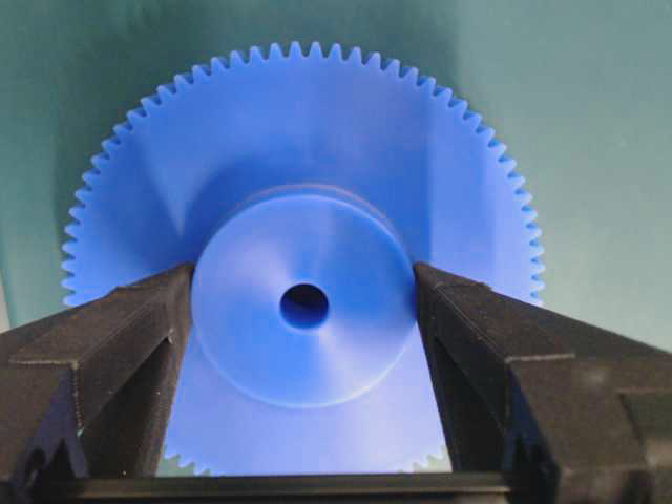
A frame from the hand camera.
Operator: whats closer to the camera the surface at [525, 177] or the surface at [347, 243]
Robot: The surface at [347, 243] is nearer the lens.
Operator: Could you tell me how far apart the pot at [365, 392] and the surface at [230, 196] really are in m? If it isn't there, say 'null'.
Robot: null
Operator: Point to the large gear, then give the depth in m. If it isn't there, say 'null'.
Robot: [315, 356], 0.163 m
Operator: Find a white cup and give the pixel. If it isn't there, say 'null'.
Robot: null
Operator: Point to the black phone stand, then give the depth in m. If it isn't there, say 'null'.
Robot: null
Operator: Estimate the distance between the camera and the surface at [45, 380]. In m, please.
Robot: Roughly 0.095 m.
